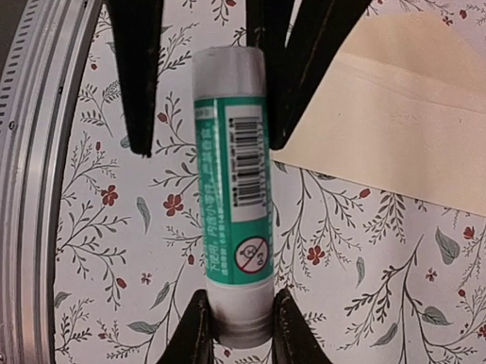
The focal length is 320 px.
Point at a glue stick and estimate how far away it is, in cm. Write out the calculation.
Pixel: (229, 85)
Edge pixels: (199, 199), (270, 196)
Span in the image = sqrt((270 - 199)**2 + (199 - 196)**2) = 71 px
Physical span ~ 1.8 cm
Distance = focal length * physical span / span in the image = 320 * 1.8 / 71 = 8.1 cm
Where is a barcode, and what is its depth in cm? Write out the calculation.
Pixel: (248, 179)
Edge pixels: (245, 117), (249, 205)
Span in the image = sqrt((249 - 245)**2 + (205 - 117)**2) = 88 px
Physical span ~ 2.1 cm
Distance = focal length * physical span / span in the image = 320 * 2.1 / 88 = 7.6 cm
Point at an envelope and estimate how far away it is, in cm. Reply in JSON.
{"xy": [403, 118], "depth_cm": 24.9}
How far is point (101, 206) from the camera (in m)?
0.27
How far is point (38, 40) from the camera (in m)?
0.34
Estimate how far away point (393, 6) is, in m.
0.28
